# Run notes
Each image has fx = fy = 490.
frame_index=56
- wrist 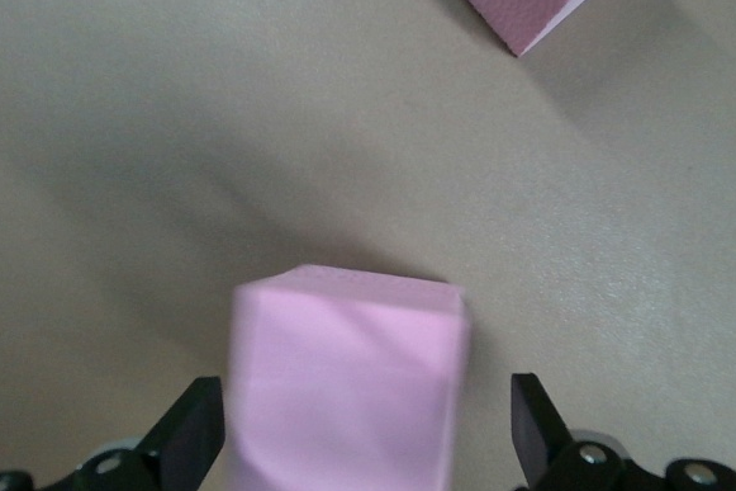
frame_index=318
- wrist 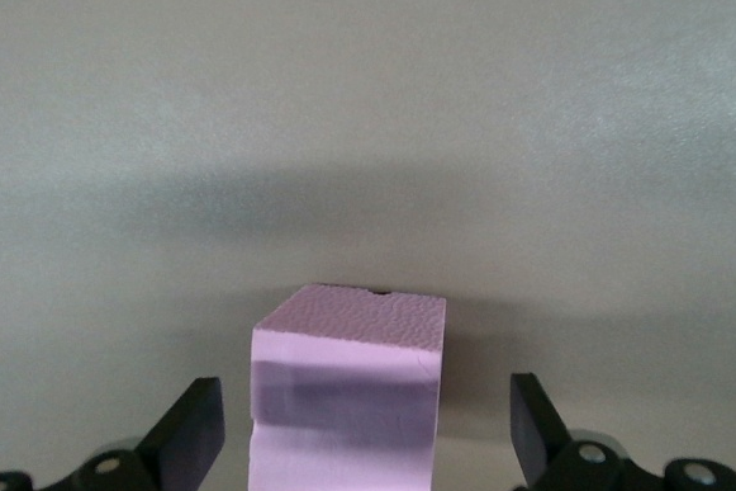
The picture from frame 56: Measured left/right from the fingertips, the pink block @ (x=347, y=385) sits 0.4 cm to the left.
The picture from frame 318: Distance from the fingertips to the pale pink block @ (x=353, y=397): 1.8 cm.
